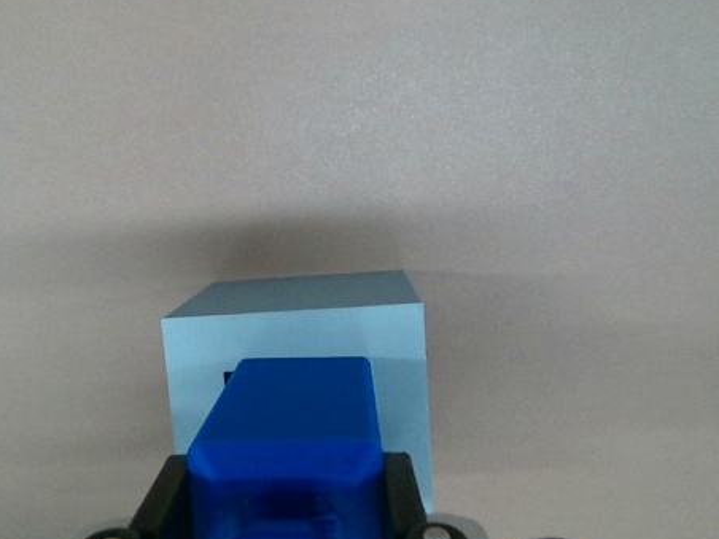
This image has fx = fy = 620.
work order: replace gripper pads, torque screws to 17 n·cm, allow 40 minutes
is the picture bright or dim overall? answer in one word dim
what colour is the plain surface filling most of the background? greyish beige
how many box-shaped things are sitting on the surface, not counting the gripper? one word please one
Which lies at the greater depth: point 716,458 or the spot at 285,490? point 716,458
Distance between point 716,458 and the spot at 285,490 please
Measure in millimetres. Number only. 247
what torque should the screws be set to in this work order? the screws should be torqued to 17 n·cm.
